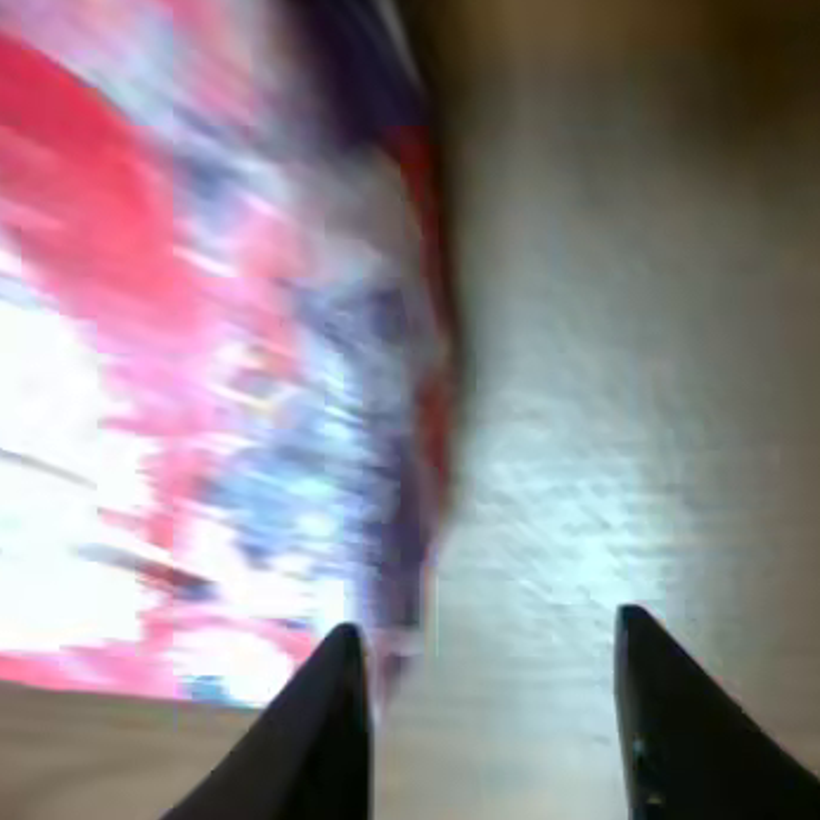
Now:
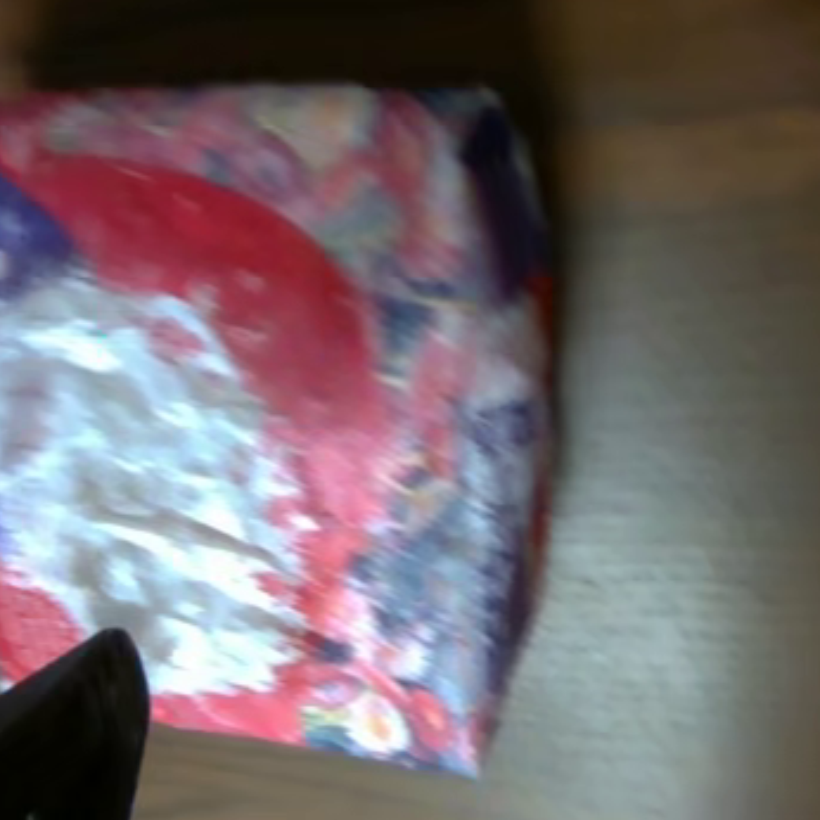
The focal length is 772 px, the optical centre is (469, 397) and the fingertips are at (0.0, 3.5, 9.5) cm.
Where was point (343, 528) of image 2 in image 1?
[184, 449]
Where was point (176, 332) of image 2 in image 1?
out of view
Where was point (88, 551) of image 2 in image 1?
out of view
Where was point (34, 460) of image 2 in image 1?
out of view
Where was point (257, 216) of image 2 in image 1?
[35, 72]
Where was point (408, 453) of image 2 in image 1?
[245, 354]
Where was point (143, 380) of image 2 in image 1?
out of view
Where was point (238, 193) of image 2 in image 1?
[11, 43]
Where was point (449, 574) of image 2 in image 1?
[316, 496]
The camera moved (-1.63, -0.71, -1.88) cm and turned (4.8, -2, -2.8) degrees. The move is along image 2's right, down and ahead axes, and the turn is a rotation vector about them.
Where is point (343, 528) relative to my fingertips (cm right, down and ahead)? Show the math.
Same point in image 1: (184, 449)
Lens distortion: small
Without the rotation = (184, 449) rotated by (-4.8, 2, 2.8) degrees = (208, 500)
Disparity in x = 208 − 343 = -135 px
Pixels from centre = 208 − 469 = -261 px
Depth = (focal length × move right − pixels from centre × move ahead) / disparity = (772 × (-1.63) − (-261) × (-1.88)) / (-135) = (-1258.36 − 490.68) / (-135) = -1749.04 / (-135) = 13.0 cm
Right of the camera = (x − centre x) × depth / focal length = (343 − 469) × 13.0 / 772 = -2.1 cm
Down from the camera = (y − centre y) × depth / focal length = (528 − 397) × 13.0 / 772 = 2.2 cm
Offset = (right, down, depth) − fingertips = (-2.1, 2.2, 13.0) − (0.0, 3.5, 9.5) = (-2.1, -1.3, 3.5) cm
Between the fingers? no
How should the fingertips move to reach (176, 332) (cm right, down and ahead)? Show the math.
Same point in image 1: out of view, so can't triangulate
Depth ≈ 11.8 cm
Right of the camera = (x − centre x) × depth / focal length = (176 − 469) × 11.8 / 772 = -4.5 cm
Down from the camera = (y − centre y) × depth / focal length = (332 − 397) × 11.8 / 772 = -1.0 cm
Offset = (right, down, depth) − fingertips = (-4.5, -1.0, 11.8) − (0.0, 3.5, 9.5) = (-4.5, -4.5, 2.3) cm
Between the fingers? no
